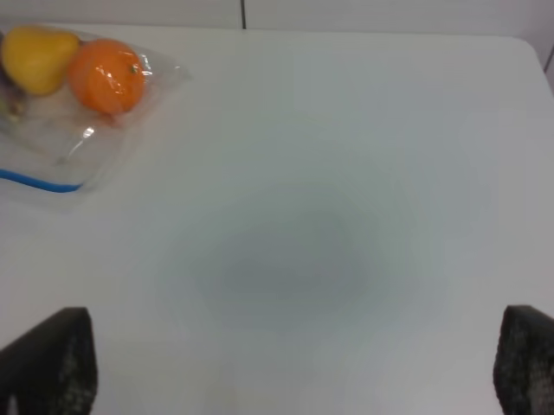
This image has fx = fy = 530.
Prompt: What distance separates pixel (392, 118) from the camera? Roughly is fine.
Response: 57 cm

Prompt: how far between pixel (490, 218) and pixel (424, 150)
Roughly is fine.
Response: 10 cm

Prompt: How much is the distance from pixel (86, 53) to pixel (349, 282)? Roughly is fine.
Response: 33 cm

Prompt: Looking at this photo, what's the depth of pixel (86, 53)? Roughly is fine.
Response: 52 cm

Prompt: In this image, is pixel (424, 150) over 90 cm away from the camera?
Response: No

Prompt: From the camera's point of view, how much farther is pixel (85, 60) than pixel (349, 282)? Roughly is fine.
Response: 8 cm

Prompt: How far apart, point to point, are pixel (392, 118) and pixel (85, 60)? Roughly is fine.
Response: 32 cm

